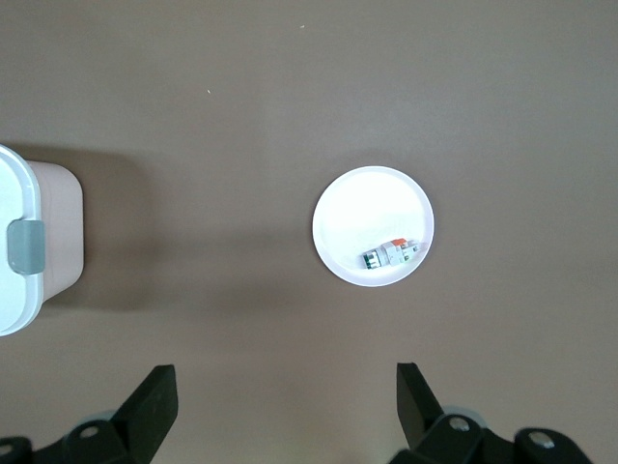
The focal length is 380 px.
### fingers to the white plate at pixel (374, 205) how far
Answer in inches.
17 in

